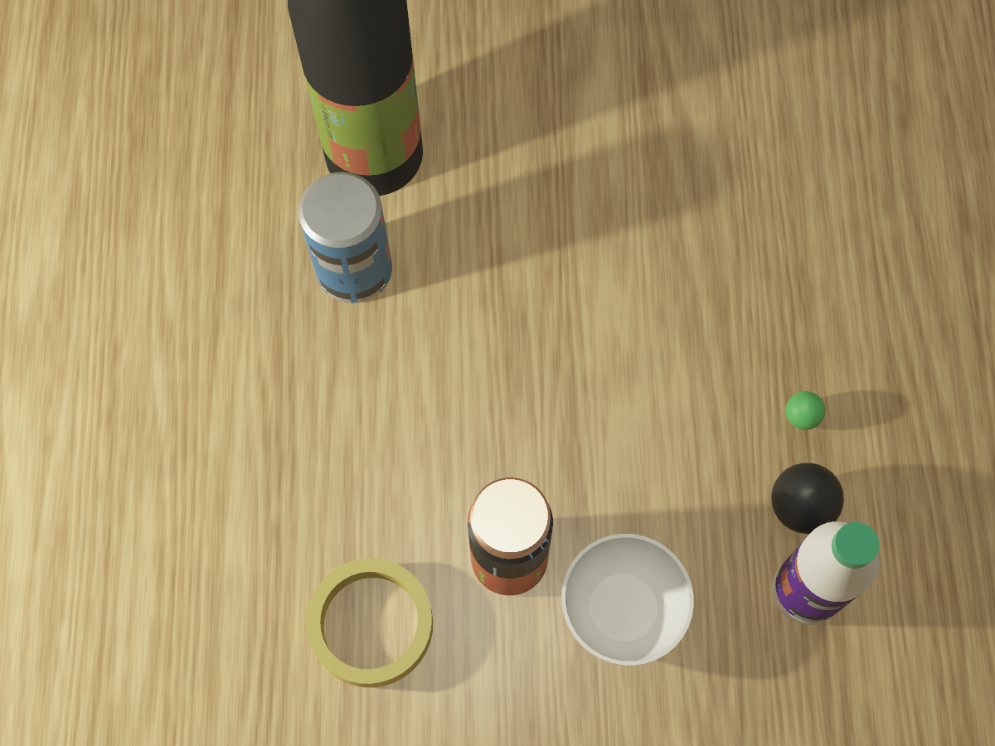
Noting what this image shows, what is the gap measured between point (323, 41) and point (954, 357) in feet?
1.929

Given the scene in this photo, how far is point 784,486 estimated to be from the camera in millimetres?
1107

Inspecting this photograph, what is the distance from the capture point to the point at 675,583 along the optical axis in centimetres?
110.4

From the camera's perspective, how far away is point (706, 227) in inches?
48.58

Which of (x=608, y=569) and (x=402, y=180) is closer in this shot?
(x=608, y=569)

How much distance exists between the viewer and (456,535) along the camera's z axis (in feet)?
3.745

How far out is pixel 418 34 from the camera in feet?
4.269

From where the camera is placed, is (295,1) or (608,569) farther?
(608,569)

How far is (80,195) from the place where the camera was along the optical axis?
4.090 feet

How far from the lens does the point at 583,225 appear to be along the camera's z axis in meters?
1.235

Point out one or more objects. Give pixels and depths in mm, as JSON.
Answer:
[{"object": "bottle", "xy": [827, 572], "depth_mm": 993}, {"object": "jar", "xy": [510, 535], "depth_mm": 993}]

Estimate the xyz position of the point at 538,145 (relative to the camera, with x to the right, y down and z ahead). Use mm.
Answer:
(37, -204, 1262)

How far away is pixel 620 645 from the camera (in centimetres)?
110.4

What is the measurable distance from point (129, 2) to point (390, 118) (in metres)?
0.345

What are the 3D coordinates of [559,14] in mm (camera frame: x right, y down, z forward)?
(58, -334, 1308)

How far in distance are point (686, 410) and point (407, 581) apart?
27.4cm

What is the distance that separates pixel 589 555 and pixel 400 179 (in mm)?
374

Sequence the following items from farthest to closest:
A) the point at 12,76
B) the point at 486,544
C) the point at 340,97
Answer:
the point at 12,76
the point at 340,97
the point at 486,544
